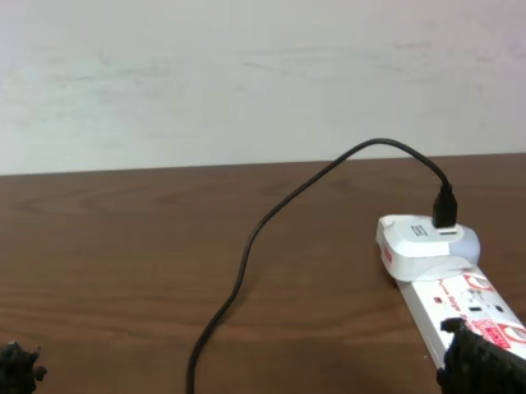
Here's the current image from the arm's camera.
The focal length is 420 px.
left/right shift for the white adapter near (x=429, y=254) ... 0.156m to the right
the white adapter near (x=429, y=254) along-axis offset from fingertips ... 0.212m
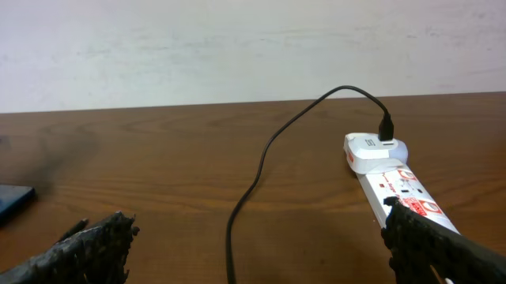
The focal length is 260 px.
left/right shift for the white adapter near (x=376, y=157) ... 0.156m to the right
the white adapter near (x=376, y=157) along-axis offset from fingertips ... 0.212m
